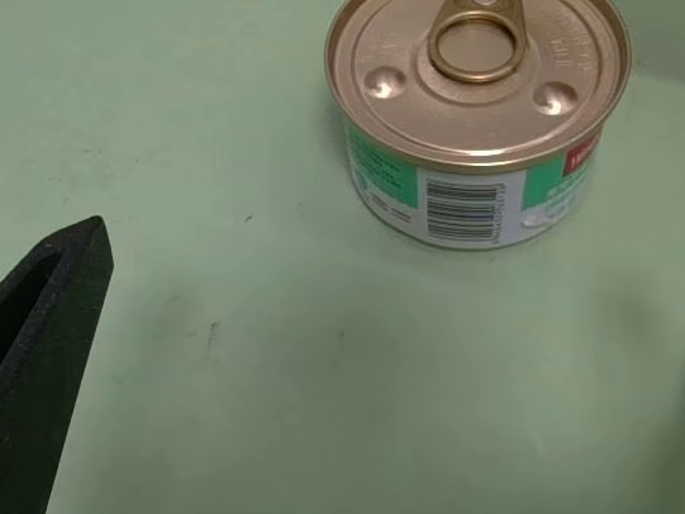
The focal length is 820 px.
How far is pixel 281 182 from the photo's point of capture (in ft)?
0.710

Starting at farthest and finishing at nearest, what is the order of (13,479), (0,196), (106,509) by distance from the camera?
1. (0,196)
2. (106,509)
3. (13,479)

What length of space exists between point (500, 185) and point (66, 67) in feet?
0.472

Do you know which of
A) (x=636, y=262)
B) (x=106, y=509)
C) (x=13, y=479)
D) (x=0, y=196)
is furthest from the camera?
(x=0, y=196)

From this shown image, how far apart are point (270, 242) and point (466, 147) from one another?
60mm

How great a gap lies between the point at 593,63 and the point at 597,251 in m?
0.044

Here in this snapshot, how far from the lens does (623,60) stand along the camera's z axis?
0.582 ft

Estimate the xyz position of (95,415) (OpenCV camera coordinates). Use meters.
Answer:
(-0.056, 0.036, 0.185)

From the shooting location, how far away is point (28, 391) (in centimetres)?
9.0

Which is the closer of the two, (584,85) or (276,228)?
(584,85)

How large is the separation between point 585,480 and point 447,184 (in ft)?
0.223

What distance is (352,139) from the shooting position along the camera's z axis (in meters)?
0.186

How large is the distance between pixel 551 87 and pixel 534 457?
0.079 meters

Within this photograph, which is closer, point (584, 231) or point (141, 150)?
point (584, 231)

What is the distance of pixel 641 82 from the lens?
22.2 cm

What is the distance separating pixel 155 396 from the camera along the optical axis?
186 mm

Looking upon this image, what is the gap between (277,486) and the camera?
6.79 inches

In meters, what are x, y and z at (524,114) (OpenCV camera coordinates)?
(0.039, -0.030, 0.174)

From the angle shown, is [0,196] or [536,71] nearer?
[536,71]

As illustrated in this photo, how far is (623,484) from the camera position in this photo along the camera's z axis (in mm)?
166

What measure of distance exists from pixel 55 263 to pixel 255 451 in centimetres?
8.3

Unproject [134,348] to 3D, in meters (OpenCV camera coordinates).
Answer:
(-0.049, 0.022, 0.194)

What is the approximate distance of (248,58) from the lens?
0.242m
